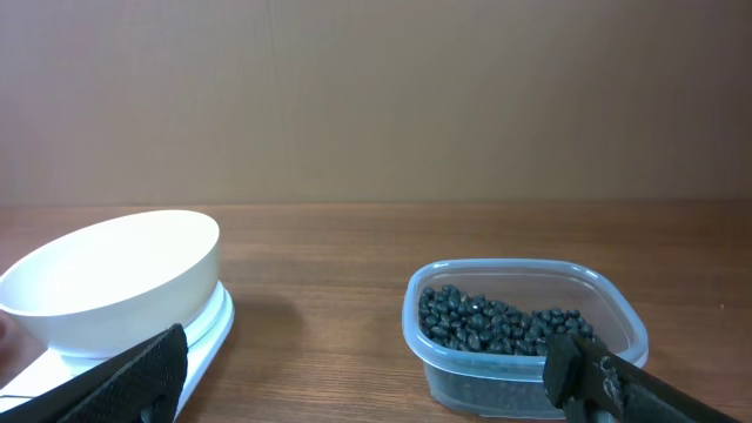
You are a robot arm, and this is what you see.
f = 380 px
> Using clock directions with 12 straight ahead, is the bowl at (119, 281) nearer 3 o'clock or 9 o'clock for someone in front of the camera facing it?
3 o'clock
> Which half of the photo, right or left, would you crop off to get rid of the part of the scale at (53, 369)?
Left
